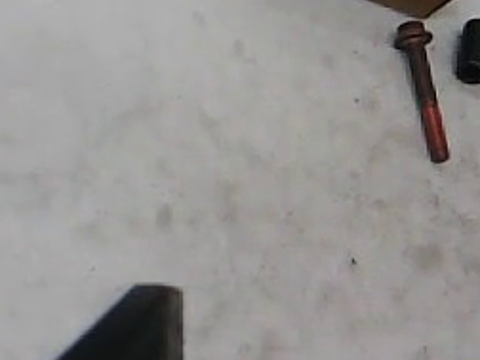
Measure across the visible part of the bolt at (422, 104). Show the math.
True span ≈ 7.2 cm
Edge pixels: (409, 21), (431, 160)
Span in the image = √((431 − 409)² + (160 − 21)²) = 141 px
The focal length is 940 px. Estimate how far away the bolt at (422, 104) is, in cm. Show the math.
Depth = focal length × true span ÷ span in the image = 940 × 7.2 ÷ 141 = 48.0 cm
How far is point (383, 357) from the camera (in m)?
0.391
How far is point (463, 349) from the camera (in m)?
0.415
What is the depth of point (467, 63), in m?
0.490
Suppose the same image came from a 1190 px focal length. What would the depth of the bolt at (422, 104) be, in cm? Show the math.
Depth = focal length × true span ÷ span in the image = 1190 × 7.2 ÷ 141 = 60.8 cm
